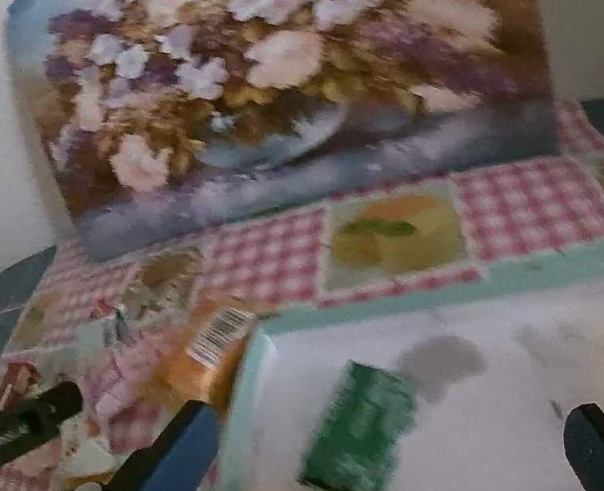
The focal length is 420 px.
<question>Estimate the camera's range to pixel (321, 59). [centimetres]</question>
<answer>36.1 cm or so.</answer>
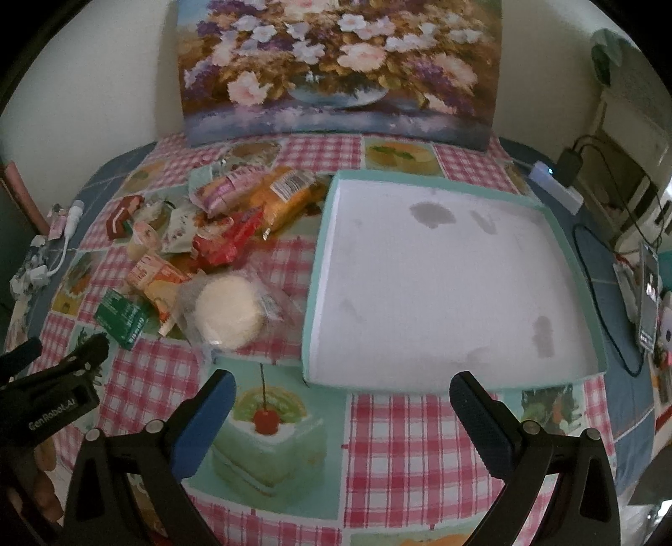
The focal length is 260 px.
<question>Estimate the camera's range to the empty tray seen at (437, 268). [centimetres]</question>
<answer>23.3 cm or so.</answer>
